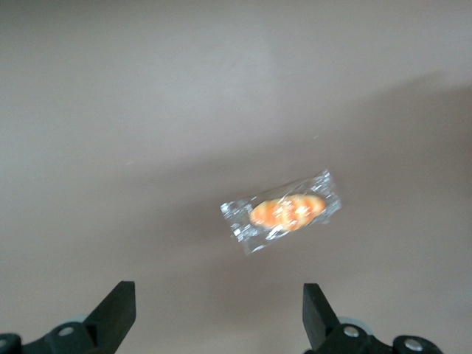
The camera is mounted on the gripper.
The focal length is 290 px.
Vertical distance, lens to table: 51 cm
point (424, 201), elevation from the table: 0 cm
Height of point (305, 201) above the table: 2 cm
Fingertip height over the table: 36 cm
